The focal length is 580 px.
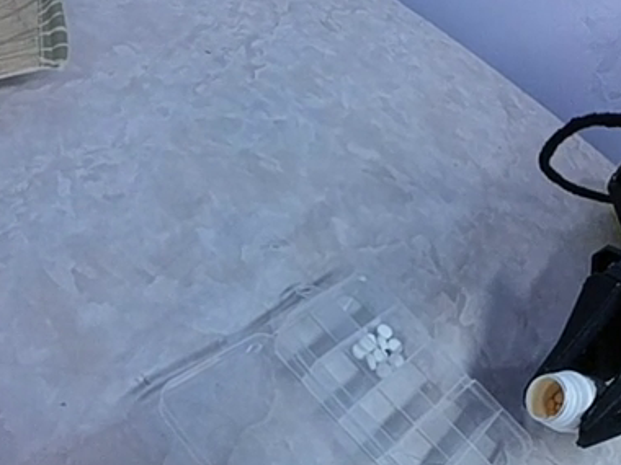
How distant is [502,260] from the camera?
38.0 centimetres

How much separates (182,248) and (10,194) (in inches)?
3.71

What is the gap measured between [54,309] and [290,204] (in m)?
0.152

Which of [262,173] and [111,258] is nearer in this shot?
[111,258]

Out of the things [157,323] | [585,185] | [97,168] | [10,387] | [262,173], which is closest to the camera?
[10,387]

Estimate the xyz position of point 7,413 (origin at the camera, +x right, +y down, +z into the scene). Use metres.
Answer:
(-0.120, 0.069, 0.198)

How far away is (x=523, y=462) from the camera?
0.881ft

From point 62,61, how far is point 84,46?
77mm

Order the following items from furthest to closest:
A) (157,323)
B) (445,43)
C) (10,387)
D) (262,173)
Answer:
1. (445,43)
2. (262,173)
3. (157,323)
4. (10,387)

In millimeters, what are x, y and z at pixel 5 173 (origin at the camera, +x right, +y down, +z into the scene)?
(-160, -31, 274)

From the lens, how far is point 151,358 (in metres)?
0.239

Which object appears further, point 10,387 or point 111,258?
point 111,258

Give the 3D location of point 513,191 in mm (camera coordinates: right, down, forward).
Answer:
(165, -34, 449)

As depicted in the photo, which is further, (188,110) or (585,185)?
(585,185)

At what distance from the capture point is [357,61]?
50.2cm

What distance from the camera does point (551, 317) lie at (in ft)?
1.175

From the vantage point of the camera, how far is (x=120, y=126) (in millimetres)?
330

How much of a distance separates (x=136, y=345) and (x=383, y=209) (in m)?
0.187

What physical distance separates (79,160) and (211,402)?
15.3 cm

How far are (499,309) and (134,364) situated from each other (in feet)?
0.727

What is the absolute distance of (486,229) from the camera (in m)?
0.398

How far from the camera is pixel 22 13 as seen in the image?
13.12 inches

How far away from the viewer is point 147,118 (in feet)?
1.131
